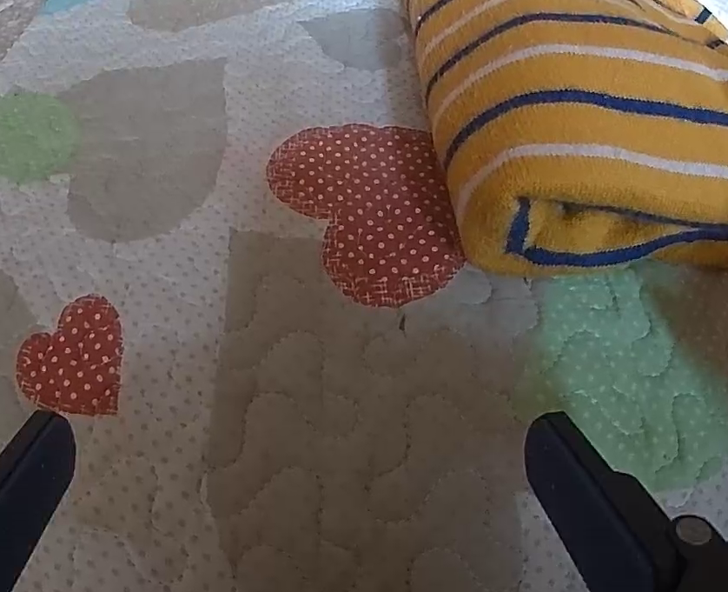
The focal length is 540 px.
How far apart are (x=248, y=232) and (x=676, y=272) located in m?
0.17

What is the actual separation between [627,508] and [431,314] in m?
0.10

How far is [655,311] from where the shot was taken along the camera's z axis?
175 mm

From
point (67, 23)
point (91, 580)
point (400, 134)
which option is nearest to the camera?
point (91, 580)

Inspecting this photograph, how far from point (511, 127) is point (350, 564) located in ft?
0.42

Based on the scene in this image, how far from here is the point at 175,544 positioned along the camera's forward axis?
0.13 meters

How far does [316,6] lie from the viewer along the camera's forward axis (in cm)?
29.3

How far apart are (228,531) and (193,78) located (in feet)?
0.71

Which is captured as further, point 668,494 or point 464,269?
point 464,269

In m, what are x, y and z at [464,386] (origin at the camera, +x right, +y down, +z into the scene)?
(0.030, 0.027, 0.157)

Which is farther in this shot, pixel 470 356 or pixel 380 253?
pixel 380 253

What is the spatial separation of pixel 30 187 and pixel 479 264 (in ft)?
0.62

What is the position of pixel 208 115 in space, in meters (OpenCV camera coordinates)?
(-0.071, -0.084, 0.229)

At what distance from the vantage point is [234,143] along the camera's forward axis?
0.22m

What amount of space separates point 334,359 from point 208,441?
0.148 ft

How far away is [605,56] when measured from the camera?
0.15 m

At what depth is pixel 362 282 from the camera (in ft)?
0.59

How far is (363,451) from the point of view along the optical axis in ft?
0.48

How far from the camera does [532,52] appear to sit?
0.514 feet

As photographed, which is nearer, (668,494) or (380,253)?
(668,494)

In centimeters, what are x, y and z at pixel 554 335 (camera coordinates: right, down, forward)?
(6.3, 1.3, 16.8)

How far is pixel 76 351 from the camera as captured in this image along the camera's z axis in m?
0.15

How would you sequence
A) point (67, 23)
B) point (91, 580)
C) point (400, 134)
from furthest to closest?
1. point (67, 23)
2. point (400, 134)
3. point (91, 580)
